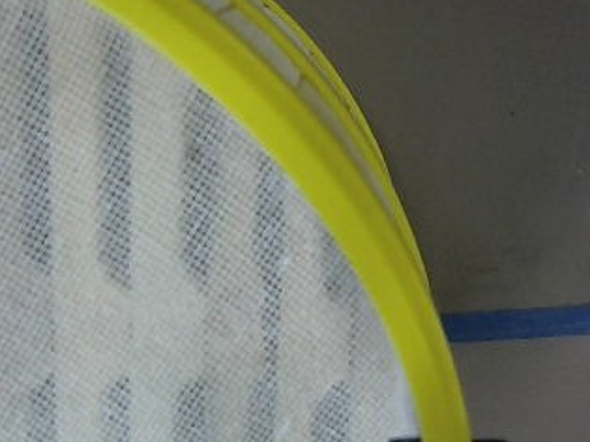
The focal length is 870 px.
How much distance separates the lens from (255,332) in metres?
0.168

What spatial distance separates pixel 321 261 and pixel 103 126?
46 mm

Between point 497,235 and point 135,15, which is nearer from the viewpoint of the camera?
point 135,15

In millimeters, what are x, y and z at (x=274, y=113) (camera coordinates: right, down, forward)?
(-3, -14, 115)

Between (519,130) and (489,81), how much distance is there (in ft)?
0.056

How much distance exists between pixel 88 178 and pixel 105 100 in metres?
0.016

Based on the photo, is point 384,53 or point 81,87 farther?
point 384,53

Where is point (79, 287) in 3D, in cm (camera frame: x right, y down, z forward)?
(-4.0, 1.2, 17.0)

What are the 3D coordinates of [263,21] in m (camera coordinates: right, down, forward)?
(-0.005, -0.030, 0.129)

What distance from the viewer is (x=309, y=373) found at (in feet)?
0.550

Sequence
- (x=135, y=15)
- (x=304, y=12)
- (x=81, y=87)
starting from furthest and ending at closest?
1. (x=304, y=12)
2. (x=81, y=87)
3. (x=135, y=15)

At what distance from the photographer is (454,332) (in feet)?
0.875

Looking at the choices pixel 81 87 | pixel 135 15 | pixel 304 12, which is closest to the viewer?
pixel 135 15

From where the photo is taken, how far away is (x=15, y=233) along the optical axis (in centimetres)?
16.7

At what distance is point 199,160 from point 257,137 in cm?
4.2

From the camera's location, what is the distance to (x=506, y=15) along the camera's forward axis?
0.238m

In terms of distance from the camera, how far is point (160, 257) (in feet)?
0.545

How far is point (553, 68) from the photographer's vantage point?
0.242 metres

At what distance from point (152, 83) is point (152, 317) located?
4.6cm

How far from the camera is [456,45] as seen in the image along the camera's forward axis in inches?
9.50

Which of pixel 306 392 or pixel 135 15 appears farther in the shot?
pixel 306 392

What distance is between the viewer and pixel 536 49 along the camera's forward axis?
0.240 m

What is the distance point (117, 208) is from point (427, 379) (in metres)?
0.070
